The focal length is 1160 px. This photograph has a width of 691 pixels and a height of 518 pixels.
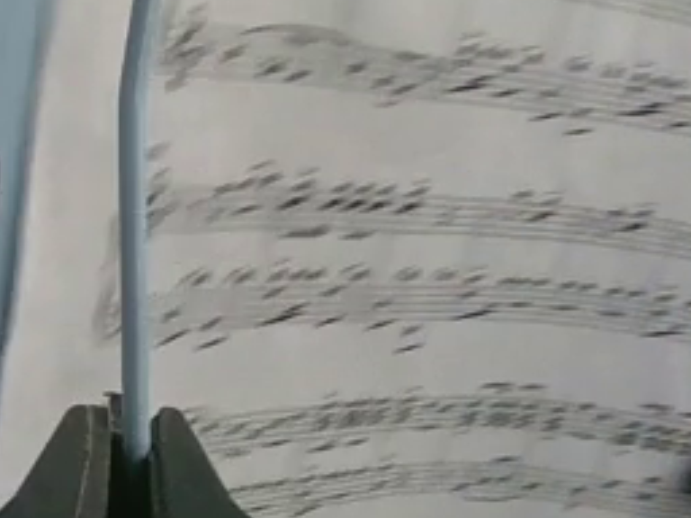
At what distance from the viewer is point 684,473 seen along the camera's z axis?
270mm

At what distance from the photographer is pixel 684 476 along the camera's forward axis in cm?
27.0

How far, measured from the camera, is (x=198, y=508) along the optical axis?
10.3cm

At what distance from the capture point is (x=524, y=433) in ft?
0.866

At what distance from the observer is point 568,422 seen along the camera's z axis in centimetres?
26.6

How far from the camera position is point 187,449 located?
0.405ft
